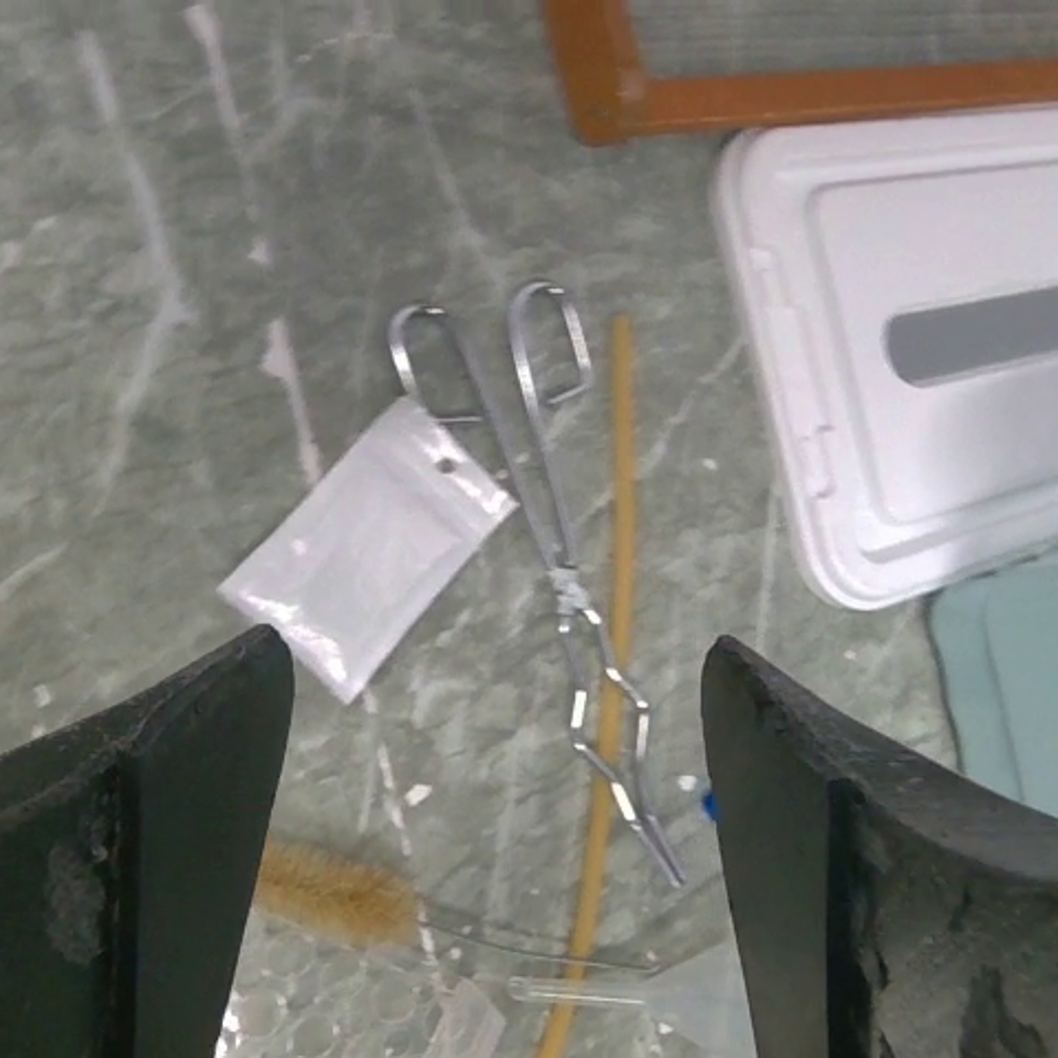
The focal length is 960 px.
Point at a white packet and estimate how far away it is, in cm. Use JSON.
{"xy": [382, 534], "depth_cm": 34.0}
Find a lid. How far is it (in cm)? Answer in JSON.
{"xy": [953, 247], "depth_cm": 43.9}
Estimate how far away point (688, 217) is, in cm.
40.4
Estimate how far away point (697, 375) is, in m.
0.400
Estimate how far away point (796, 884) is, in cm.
9.6
